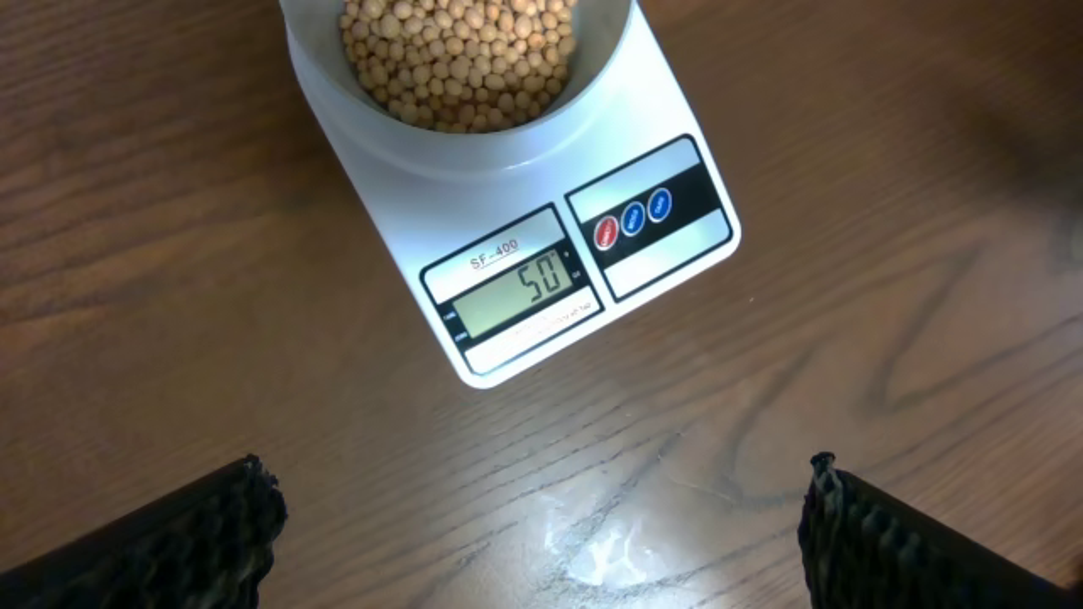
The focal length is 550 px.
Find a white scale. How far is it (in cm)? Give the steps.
Location: (550, 220)
Edge pixels: (366, 205), (658, 48)
Size in pixels = √((658 - 366)² + (205 - 48)²) = 332 px
Physical size ≈ 15.0 cm
Distance = focal length · physical size / size in pixels = 550 · 15.0 / 332 = 24.8 cm
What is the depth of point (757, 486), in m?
0.28
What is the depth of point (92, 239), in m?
0.24
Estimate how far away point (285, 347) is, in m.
0.25
